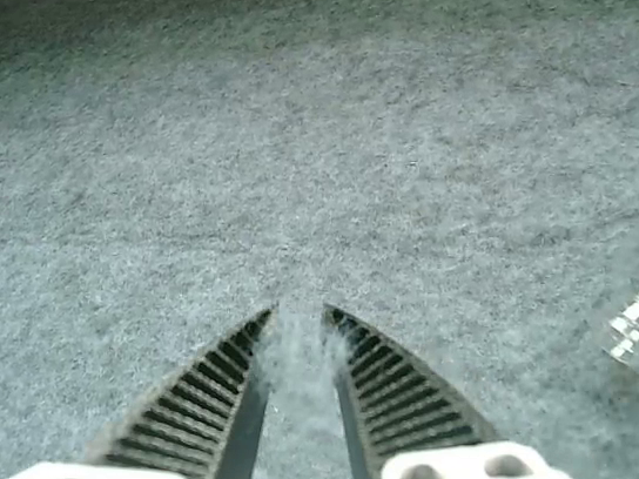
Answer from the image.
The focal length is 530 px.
Point 31,161 appears at a camera distance of 312 millimeters.
Point 264,242 appears at a camera distance of 235 millimeters.
In the depth comparison of point 382,230 and point 9,90, the closer one is point 382,230.
The z-distance from the camera to point 397,335 is 196 millimeters.
From where the picture was taken, point 363,39 is about 298 millimeters away.
The depth of point 529,344 is 183 millimeters.
distance from point 382,230 to point 397,335 is roughly 47 millimeters
Between point 264,242 and point 31,161, the distance is 172 millimeters.
